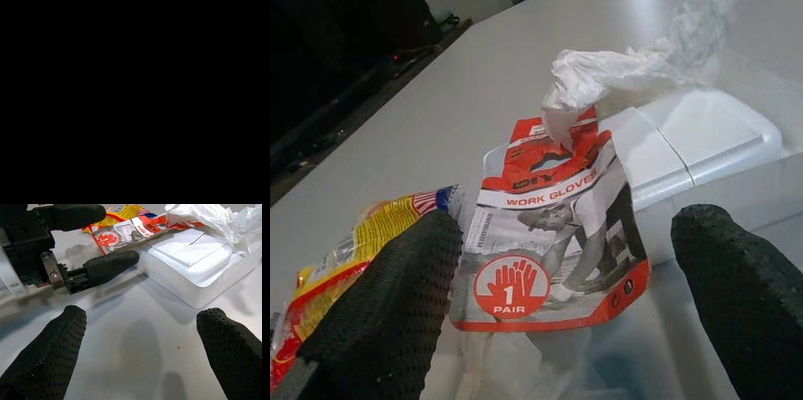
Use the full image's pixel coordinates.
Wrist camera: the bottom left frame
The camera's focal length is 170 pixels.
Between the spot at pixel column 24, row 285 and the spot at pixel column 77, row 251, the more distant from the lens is the spot at pixel column 77, row 251.
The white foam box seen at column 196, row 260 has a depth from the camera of 154 millimetres.
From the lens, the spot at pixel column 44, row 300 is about 196 millimetres away.
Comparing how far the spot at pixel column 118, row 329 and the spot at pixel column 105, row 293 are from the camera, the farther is the spot at pixel column 105, row 293.
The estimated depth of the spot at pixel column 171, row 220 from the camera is 196 millimetres.
